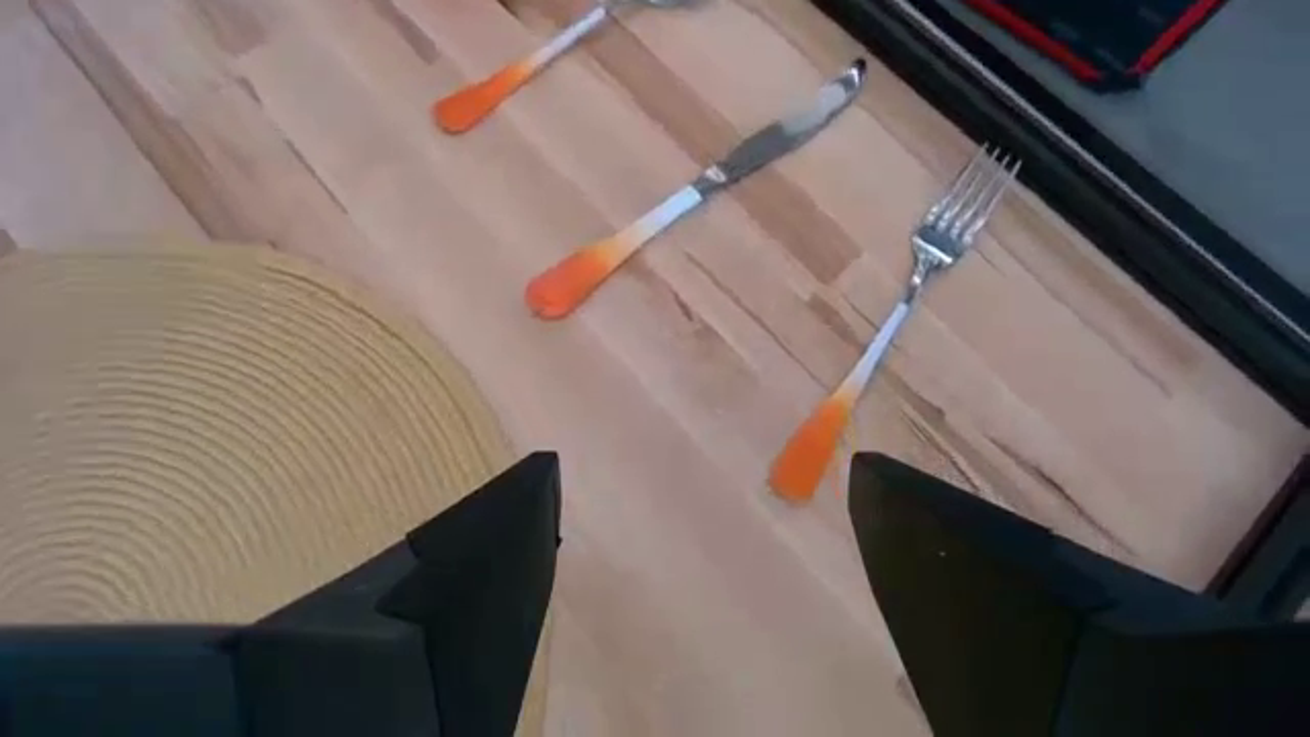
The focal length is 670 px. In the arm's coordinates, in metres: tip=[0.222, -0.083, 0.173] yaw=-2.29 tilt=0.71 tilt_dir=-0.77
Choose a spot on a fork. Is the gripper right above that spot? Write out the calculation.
Fork: at (899, 310)
Spot straight below the gripper: (657, 567)
Offset right in the picture ~ 0.119 m
Offset up in the picture ~ 0.121 m
Picture right, in the arm's axes = (cos(yaw), sin(yaw)) = (cos(-2.29), sin(-2.29)) = (-0.659, -0.752)
Picture up, in the arm's axes = (-sin(yaw), cos(yaw)) = (0.752, -0.659)
Move = offset right * picture right + offset up * picture up = 0.119 * (-0.659, -0.752) + 0.121 * (0.752, -0.659) = (0.013, -0.169) m
Goal = tip + move = (0.222, -0.083) + (0.013, -0.169) = (0.235, -0.252) m
Distance to move = sqrt(0.013**2 + (-0.169)**2) = 0.169 m
Lined up (within 0.02 m)? 0.169 >= 0.02, so no
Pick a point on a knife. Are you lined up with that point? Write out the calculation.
Knife: at (692, 193)
Spot straight below the gripper: (657, 567)
Offset right in the picture ~ 0.018 m
Offset up in the picture ~ 0.182 m
Picture right, in the arm's axes = (cos(yaw), sin(yaw)) = (cos(-2.29), sin(-2.29)) = (-0.659, -0.752)
Picture up, in the arm's axes = (-sin(yaw), cos(yaw)) = (0.752, -0.659)
Move = offset right * picture right + offset up * picture up = 0.018 * (-0.659, -0.752) + 0.182 * (0.752, -0.659) = (0.125, -0.133) m
Goal = tip + move = (0.222, -0.083) + (0.125, -0.133) = (0.347, -0.216) m
Distance to move = sqrt(0.125**2 + (-0.133)**2) = 0.183 m
Lined up (within 0.02 m)? 0.183 >= 0.02, so no
